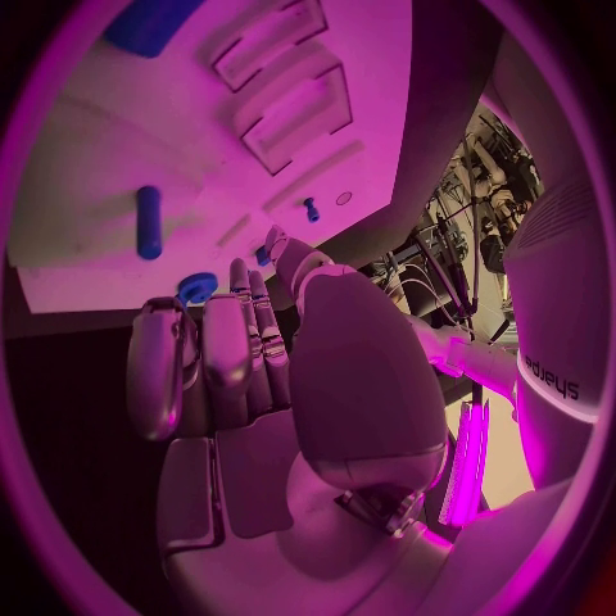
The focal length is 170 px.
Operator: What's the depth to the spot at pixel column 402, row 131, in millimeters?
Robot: approximately 127 mm
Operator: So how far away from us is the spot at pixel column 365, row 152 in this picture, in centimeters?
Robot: approximately 14.3 cm
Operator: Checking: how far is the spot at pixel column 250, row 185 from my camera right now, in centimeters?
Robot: approximately 13.4 cm
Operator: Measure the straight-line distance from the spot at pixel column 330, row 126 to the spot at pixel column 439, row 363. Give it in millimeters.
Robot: approximately 509 mm
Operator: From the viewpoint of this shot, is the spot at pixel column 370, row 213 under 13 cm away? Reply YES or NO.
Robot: NO
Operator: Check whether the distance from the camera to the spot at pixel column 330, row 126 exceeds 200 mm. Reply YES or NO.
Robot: NO
